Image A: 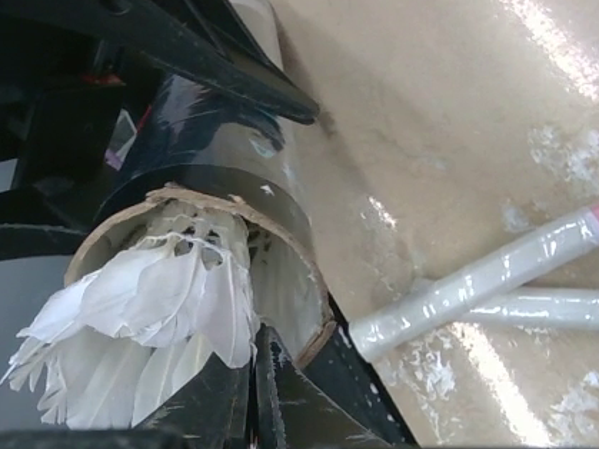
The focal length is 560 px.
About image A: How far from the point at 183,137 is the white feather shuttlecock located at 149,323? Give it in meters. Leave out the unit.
0.066
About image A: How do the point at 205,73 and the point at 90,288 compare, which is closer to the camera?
point at 90,288
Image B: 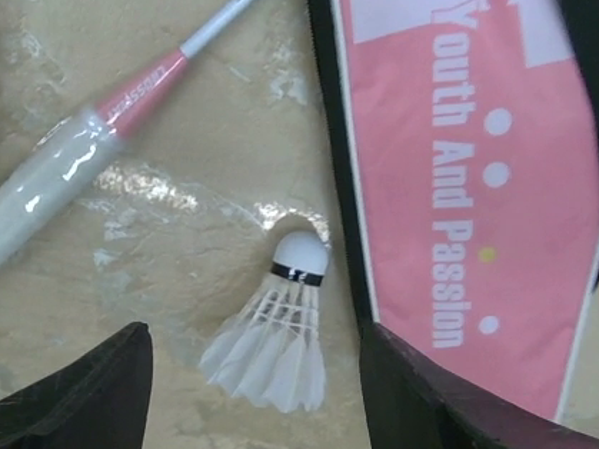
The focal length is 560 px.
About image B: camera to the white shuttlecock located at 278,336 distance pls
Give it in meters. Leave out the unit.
0.260
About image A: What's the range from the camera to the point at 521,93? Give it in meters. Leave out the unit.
0.392
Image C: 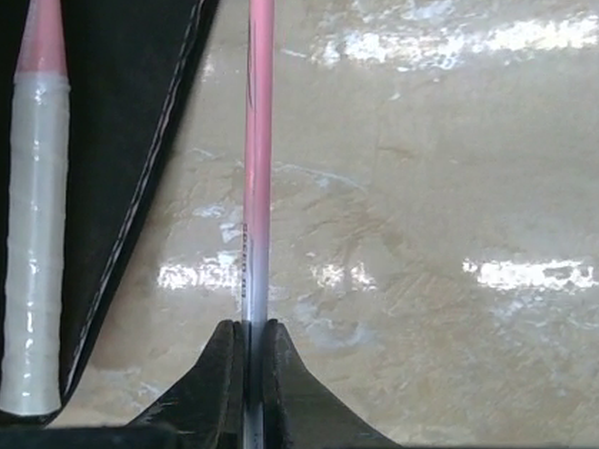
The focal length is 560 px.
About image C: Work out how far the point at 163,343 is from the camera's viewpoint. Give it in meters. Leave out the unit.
0.320
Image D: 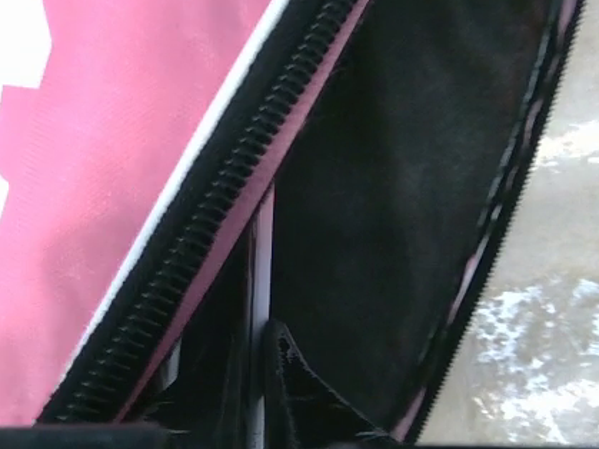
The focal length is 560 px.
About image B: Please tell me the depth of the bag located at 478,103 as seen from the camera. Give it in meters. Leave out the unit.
0.265
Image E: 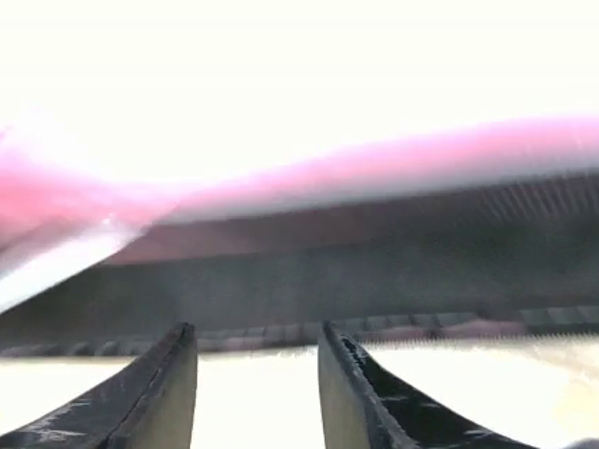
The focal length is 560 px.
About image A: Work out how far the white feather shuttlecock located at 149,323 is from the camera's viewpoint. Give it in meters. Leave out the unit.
0.119
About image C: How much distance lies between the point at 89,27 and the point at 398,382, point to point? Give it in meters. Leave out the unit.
0.246
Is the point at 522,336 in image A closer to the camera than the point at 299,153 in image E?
No
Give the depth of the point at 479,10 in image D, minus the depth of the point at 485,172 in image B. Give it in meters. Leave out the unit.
-0.095
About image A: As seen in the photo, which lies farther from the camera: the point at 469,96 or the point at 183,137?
point at 469,96
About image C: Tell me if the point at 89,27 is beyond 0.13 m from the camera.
Yes
